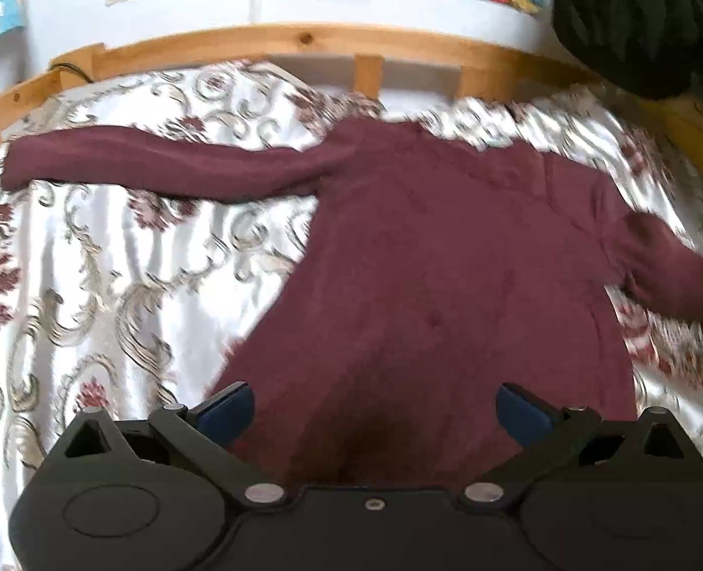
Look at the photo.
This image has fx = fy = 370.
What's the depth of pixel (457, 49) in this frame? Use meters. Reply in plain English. The camera depth at pixel (457, 49) is 0.530 meters.
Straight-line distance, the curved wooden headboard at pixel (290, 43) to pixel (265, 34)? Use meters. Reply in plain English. Measured point to point, the curved wooden headboard at pixel (290, 43) and pixel (265, 34) are 0.045 meters apart.
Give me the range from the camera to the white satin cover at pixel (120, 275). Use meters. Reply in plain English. In this image, the depth of the white satin cover at pixel (120, 275) is roughly 0.276 meters.
